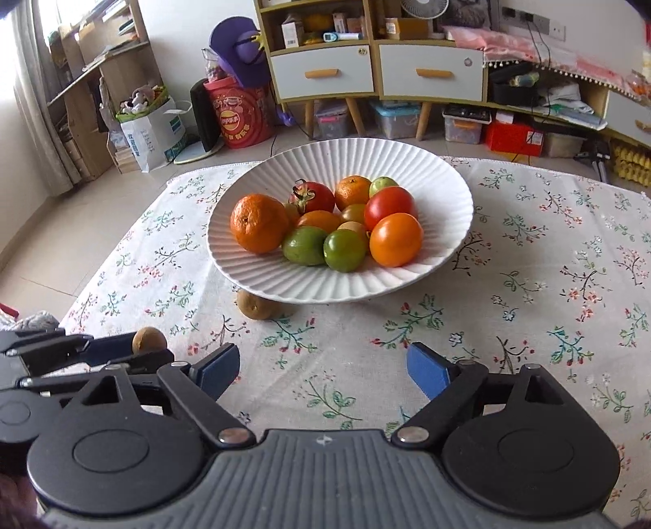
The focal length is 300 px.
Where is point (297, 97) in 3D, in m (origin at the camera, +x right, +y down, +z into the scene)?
(-0.094, -0.671, 0.990)

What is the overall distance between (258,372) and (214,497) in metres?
0.15

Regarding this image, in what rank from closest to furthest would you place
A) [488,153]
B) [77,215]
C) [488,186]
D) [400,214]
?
[400,214] < [488,186] < [488,153] < [77,215]

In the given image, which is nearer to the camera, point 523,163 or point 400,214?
point 400,214

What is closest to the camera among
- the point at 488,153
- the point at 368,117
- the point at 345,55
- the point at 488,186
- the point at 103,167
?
the point at 488,186

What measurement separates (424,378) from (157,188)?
1.40 meters

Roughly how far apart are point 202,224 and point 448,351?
273 mm

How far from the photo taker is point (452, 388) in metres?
0.07

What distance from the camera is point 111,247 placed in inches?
37.46

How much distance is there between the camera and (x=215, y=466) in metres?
0.04

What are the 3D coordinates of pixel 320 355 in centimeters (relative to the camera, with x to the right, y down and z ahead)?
(-0.2, 5.0, 19.0)

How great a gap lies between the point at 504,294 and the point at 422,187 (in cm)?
11.3

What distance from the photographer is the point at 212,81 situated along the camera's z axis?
3.372 ft

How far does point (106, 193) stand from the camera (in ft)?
4.32

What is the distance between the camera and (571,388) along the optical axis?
0.447 ft

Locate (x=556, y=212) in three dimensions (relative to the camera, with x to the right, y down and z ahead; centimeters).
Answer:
(24.4, -6.7, 24.1)

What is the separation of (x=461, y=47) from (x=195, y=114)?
3.499 feet

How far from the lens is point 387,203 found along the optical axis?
19.6 centimetres

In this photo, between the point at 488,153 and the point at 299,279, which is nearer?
the point at 299,279

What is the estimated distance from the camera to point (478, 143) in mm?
988

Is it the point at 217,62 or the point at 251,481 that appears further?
the point at 217,62

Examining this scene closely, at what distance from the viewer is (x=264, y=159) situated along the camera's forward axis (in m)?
1.12

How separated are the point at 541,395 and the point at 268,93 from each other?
1429 millimetres
